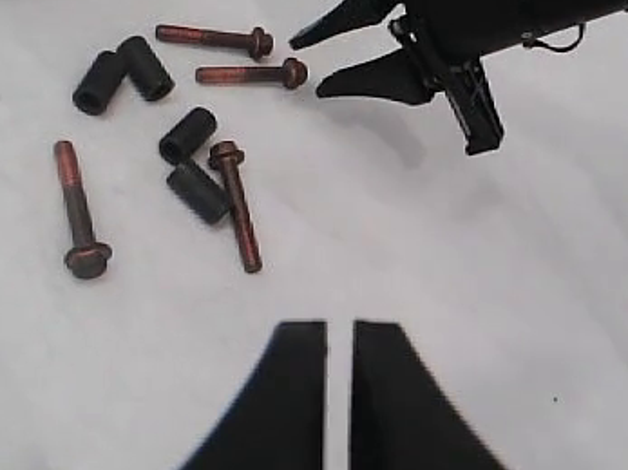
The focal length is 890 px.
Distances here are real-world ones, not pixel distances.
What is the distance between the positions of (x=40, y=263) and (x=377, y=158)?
230 millimetres

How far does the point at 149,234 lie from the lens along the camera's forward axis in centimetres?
43.9

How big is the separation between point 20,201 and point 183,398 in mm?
116

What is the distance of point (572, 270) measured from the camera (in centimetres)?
59.9

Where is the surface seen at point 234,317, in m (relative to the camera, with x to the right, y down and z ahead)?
(-0.039, 0.040, 0.440)

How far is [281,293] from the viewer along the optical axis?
46.3 cm

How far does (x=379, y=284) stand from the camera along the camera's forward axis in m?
0.500

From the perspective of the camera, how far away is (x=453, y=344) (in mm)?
505

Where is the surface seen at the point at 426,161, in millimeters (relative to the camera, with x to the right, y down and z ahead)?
(73, -48, 578)

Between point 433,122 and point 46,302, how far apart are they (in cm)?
30.9

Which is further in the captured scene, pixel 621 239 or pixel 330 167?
pixel 621 239

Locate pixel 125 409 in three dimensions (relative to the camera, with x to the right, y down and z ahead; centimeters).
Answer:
(-7.9, 7.3, 38.8)

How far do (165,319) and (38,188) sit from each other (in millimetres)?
85

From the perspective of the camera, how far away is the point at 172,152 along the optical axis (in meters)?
0.467

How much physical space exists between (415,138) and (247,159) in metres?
0.138

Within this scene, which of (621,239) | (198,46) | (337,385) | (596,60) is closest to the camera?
(337,385)

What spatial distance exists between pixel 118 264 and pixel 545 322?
0.273 metres

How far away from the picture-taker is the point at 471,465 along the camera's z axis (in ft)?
0.275

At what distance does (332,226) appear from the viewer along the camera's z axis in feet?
1.655

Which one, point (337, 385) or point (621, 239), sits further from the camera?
point (621, 239)

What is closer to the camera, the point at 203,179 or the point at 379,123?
the point at 203,179

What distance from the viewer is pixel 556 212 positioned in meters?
0.626

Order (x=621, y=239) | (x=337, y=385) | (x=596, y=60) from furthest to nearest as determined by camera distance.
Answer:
(x=596, y=60) > (x=621, y=239) > (x=337, y=385)
